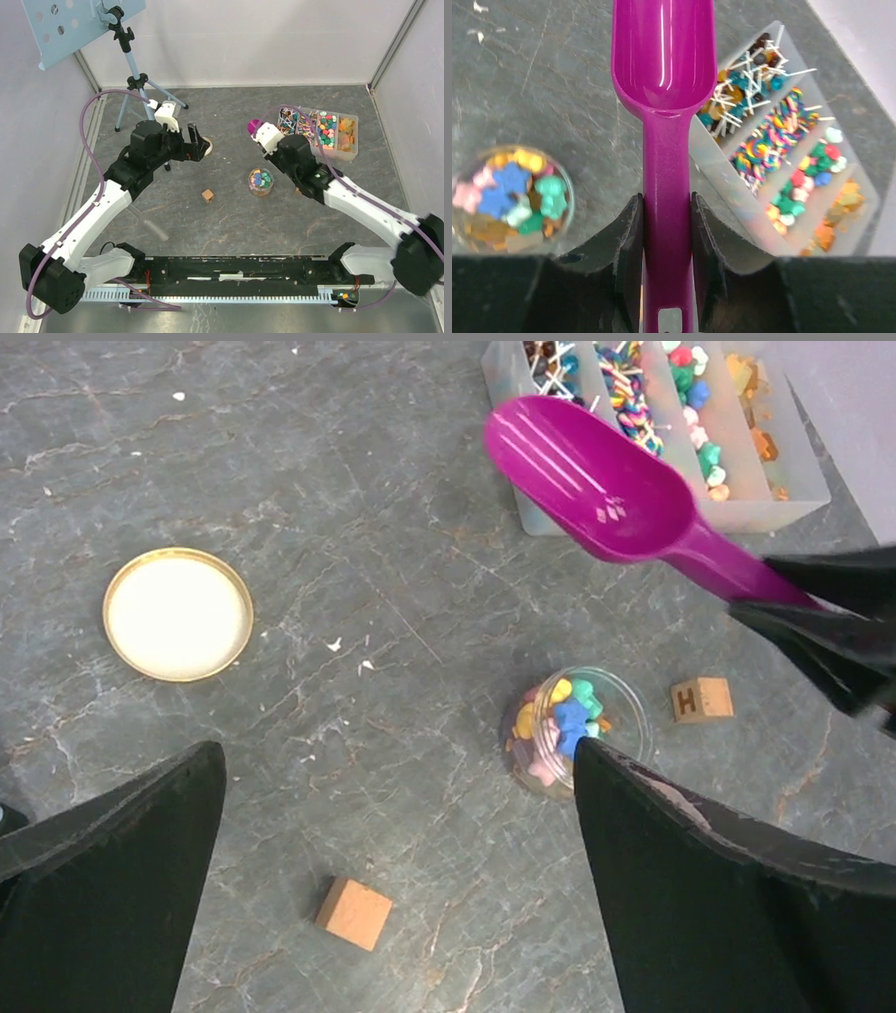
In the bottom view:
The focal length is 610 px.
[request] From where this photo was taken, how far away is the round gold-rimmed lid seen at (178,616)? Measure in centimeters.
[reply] 37.0
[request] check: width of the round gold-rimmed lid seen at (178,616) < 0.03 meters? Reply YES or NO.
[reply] NO.
